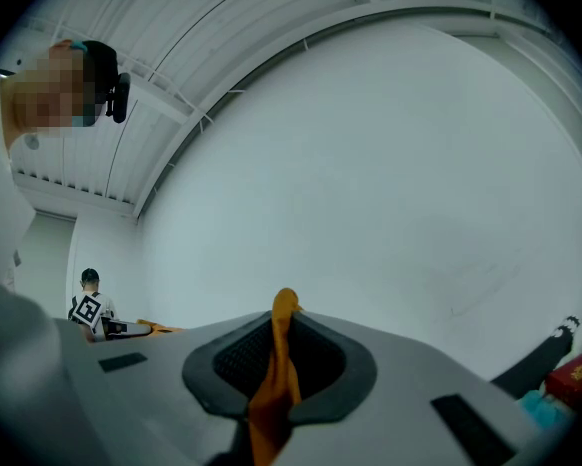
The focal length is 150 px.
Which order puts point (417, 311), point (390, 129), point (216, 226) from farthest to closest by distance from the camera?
point (216, 226) > point (390, 129) > point (417, 311)

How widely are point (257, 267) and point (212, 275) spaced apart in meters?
0.308

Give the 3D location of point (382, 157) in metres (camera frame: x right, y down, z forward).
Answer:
(0.309, -0.254, 0.435)

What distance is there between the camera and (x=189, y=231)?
0.907 m

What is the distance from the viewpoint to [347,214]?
0.459 meters

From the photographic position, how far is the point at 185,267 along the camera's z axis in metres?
0.857

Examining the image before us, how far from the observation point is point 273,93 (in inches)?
30.78

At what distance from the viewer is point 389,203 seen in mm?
402

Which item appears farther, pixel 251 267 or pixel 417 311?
pixel 251 267

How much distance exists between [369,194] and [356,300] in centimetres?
32.2

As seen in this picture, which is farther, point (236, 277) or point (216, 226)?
point (216, 226)

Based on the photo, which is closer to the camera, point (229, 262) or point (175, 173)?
point (229, 262)

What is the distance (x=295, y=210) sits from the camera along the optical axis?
550mm

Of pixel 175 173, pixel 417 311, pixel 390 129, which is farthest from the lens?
pixel 175 173

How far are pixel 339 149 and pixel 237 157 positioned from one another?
0.577 m

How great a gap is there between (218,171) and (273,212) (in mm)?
561

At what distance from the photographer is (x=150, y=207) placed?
1.561 m

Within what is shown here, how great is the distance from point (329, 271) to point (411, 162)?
0.440 metres

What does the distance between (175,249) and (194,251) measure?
317 mm

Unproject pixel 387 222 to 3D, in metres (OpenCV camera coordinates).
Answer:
(0.280, -0.030, 0.396)

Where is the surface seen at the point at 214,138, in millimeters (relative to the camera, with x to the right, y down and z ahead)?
(-598, -747, 994)

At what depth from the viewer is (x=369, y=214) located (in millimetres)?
426

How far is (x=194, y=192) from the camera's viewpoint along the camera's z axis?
0.974 meters
